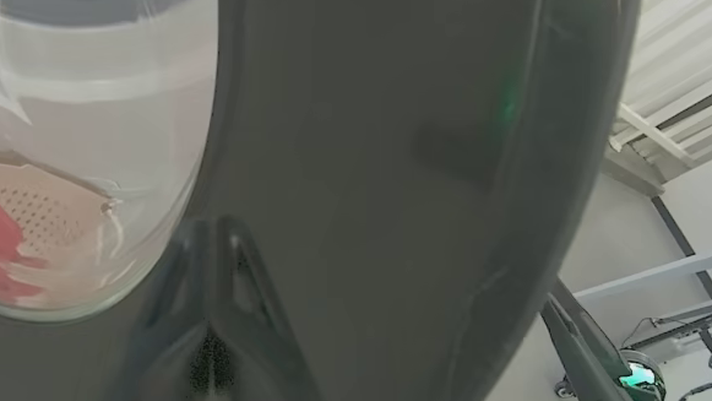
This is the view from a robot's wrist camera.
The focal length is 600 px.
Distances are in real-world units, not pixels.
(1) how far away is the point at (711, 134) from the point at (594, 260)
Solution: 3.5 ft
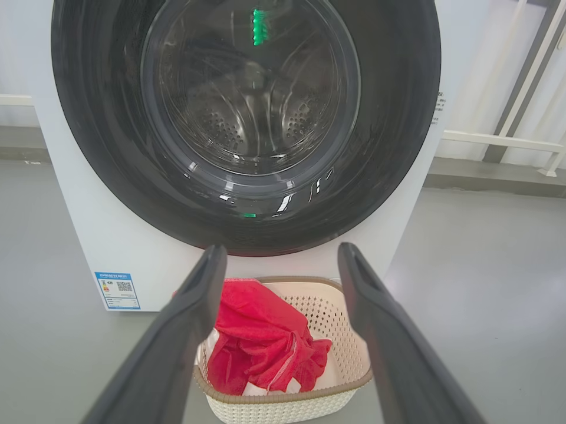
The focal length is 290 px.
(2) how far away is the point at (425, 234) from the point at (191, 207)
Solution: 2.9 ft
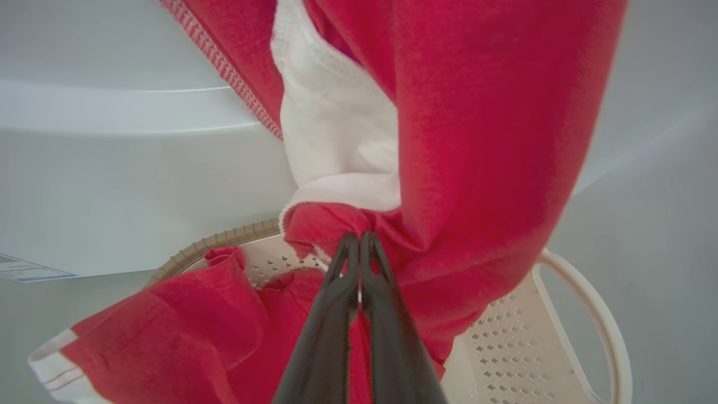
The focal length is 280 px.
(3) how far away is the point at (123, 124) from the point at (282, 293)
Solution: 0.5 ft
